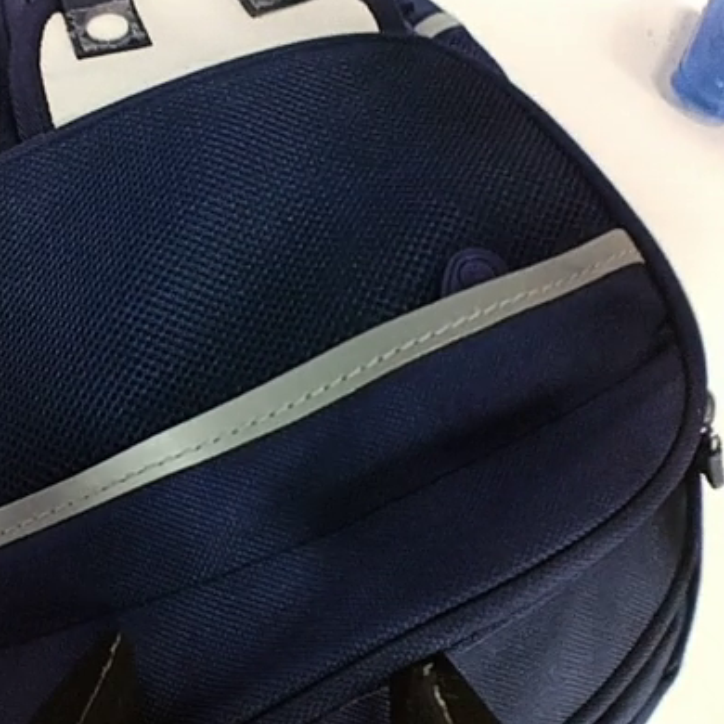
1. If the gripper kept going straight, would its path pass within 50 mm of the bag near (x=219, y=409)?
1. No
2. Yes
2. Yes
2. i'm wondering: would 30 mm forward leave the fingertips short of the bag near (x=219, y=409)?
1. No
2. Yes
2. Yes
